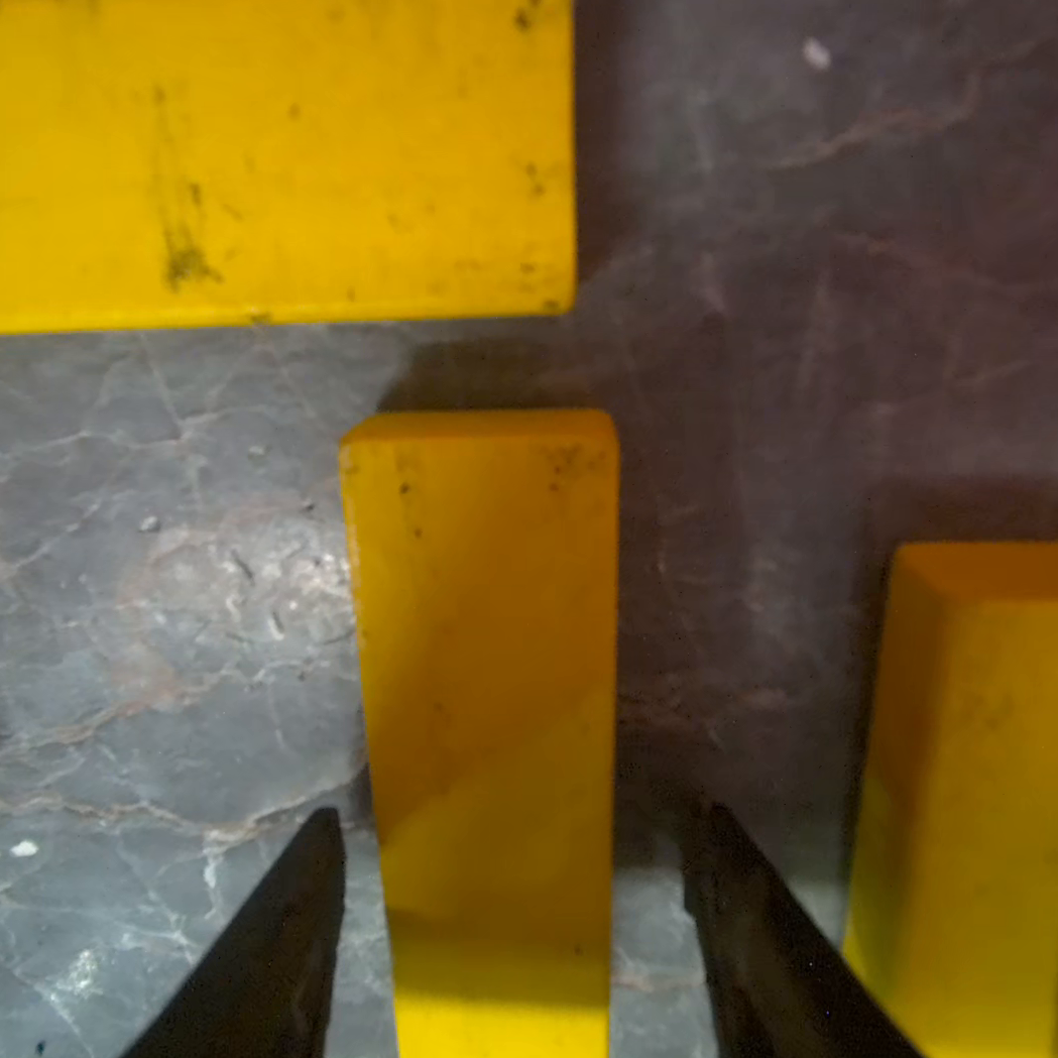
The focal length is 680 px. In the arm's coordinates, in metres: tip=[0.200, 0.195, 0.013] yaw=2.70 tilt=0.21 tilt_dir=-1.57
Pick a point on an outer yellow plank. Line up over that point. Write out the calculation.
Outer yellow plank: at (478, 498)
Spot straight below the gripper: (516, 854)
Offset right in the image ≈ -0.003 m
Offset up in the image ≈ 0.052 m
Image right, in the arm's axes = (cos(yaw), sin(yaw)) = (cos(2.70), sin(2.70)) = (-0.904, 0.427)
Image up, in the arm's axes = (-sin(yaw), cos(yaw)) = (-0.427, -0.904)
Move = offset right × image right + offset up × image up = -0.003 × (-0.904, 0.427) + 0.052 × (-0.427, -0.904) = (-0.019, -0.048) m
New position = tip + move = (0.200, 0.195) + (-0.019, -0.048) = (0.181, 0.147) m
Length of the move = √((-0.019)² + (-0.048)²) = 0.052 m
Lined up before the move (within 0.02 m)? 0.052 ≥ 0.02, so no
